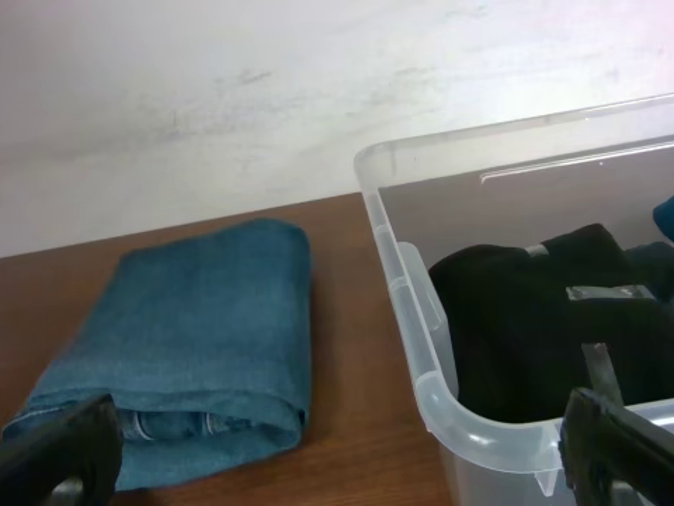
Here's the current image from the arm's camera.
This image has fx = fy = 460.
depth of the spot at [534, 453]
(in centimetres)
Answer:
12.8 cm
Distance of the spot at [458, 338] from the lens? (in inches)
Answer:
10.7 in
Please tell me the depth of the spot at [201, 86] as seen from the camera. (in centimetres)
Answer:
55.5 cm
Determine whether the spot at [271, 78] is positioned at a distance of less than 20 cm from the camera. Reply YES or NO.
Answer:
NO
